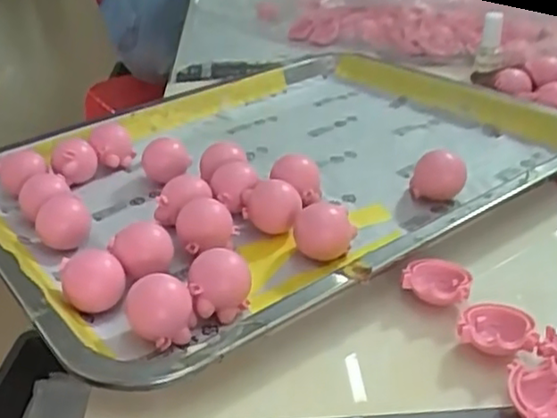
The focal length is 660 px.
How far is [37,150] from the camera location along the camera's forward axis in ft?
1.390

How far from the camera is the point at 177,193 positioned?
36.4 cm

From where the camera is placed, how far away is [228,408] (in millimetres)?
266

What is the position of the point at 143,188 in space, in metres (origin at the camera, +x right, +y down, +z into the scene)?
(-0.085, -0.013, 0.411)

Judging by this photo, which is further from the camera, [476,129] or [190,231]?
[476,129]

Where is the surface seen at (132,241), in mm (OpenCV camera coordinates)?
(-71, 16, 316)

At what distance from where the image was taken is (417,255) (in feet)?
1.047

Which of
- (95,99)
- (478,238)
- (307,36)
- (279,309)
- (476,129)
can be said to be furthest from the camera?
(95,99)

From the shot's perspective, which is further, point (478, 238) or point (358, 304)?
point (478, 238)

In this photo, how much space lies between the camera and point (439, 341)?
0.290 meters

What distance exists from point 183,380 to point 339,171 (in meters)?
0.225

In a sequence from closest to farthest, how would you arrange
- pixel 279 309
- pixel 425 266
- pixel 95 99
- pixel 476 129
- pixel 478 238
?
pixel 279 309 → pixel 425 266 → pixel 478 238 → pixel 476 129 → pixel 95 99

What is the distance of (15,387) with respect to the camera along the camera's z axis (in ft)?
4.163

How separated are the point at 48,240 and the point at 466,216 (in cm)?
22.6

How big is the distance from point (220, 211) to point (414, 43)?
402 millimetres

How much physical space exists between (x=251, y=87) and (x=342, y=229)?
222 millimetres

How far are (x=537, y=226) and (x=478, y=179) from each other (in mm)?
51

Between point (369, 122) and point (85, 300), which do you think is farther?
point (369, 122)

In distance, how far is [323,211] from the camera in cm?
34.0

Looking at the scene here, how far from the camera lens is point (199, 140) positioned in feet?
1.581

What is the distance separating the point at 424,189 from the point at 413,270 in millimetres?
89

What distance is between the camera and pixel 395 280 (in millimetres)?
314

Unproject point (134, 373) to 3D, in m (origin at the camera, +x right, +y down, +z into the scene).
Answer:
(-0.055, 0.063, 0.250)
